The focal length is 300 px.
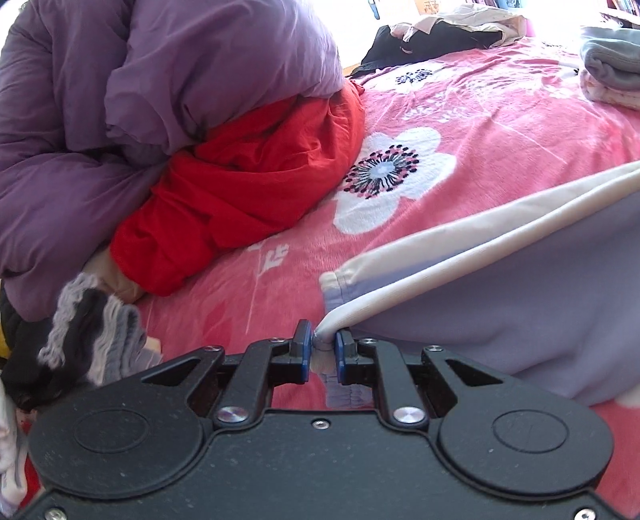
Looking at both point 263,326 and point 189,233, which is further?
point 189,233

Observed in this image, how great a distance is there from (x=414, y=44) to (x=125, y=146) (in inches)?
32.30

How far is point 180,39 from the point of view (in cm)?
24.6

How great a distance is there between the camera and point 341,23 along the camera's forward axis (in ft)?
7.767

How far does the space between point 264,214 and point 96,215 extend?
0.830ft

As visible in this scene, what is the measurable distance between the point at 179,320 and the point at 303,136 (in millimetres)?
292

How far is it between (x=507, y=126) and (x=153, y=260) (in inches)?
20.20

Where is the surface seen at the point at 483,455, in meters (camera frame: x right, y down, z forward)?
(0.032, 0.039, 0.043)

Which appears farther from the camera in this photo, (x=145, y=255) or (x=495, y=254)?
(x=145, y=255)

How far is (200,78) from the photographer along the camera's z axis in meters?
0.298

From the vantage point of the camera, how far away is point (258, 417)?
2.39 inches

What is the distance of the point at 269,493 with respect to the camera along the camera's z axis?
1.54 inches

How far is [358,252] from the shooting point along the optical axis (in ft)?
0.972

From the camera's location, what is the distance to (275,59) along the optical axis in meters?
0.307

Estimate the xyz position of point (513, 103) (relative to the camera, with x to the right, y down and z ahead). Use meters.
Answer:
(0.317, -0.256, 0.367)

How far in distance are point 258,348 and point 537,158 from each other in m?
0.353

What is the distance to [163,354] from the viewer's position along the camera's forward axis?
0.997ft

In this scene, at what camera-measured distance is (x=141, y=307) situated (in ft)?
1.275

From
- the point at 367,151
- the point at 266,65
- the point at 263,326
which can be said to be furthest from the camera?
the point at 367,151

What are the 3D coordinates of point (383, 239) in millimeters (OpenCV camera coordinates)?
(59, -18, 284)

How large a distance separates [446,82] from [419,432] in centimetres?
65.6

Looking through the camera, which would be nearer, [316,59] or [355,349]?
[355,349]

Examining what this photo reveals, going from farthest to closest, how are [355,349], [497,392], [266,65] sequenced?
1. [266,65]
2. [355,349]
3. [497,392]
